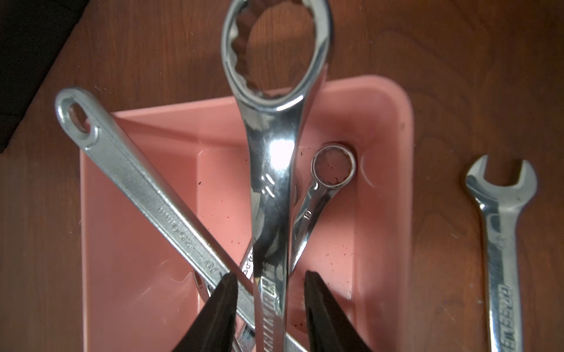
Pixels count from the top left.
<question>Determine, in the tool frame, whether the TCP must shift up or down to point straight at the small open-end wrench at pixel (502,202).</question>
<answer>Go up.</answer>
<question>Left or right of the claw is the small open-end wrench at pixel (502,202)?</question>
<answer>Pretty sure it's right.</answer>
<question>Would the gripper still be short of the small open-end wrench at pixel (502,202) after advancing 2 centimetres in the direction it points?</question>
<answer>Yep</answer>
